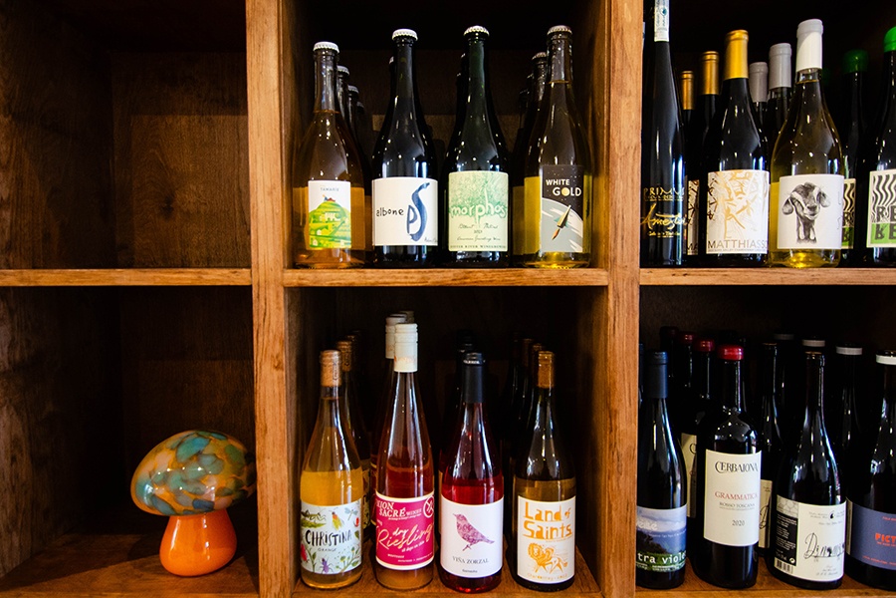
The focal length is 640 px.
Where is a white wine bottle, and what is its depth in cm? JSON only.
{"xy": [806, 168], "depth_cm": 89.1}
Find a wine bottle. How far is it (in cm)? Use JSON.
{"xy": [405, 479], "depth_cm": 86.5}
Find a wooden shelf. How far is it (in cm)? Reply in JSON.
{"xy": [441, 277], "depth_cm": 75.0}
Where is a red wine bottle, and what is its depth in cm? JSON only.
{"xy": [727, 482], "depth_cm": 81.1}
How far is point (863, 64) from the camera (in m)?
0.916
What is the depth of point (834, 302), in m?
1.031
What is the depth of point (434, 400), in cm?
107.9
